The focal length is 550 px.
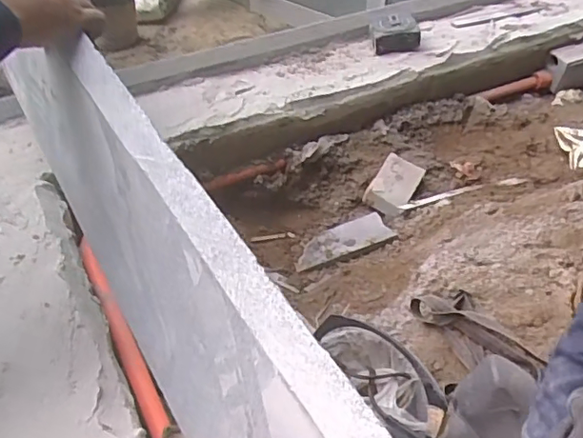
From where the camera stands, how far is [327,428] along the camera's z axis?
0.276m

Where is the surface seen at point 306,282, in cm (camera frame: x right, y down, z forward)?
(2.2, 9.4, 82.3)

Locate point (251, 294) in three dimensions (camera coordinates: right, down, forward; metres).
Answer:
(-0.024, 0.045, 0.329)

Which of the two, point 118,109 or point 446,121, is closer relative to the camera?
point 118,109

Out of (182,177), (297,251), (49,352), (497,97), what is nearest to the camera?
(182,177)

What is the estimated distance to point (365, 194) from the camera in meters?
0.897

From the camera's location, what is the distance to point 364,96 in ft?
3.115

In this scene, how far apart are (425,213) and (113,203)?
51.1 cm

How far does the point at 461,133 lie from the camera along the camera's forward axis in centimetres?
102.1

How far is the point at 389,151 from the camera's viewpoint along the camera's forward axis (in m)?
0.966

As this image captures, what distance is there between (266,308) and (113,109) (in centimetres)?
24.7

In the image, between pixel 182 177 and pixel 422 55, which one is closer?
pixel 182 177

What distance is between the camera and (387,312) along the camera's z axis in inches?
27.73

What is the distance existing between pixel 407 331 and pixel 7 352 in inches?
16.98

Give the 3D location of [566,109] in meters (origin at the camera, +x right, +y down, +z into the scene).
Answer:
(0.538, -0.214, 1.085)

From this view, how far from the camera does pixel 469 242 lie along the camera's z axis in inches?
28.42

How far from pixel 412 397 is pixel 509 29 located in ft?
2.840

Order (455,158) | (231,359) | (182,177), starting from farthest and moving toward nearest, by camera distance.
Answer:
(455,158) > (182,177) > (231,359)

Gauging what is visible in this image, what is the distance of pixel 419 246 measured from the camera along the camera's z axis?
2.602ft

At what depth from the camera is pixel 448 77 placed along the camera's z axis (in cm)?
102.1

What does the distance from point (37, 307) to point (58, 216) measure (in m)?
0.158

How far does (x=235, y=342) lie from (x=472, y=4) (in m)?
1.070

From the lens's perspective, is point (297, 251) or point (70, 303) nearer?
point (70, 303)
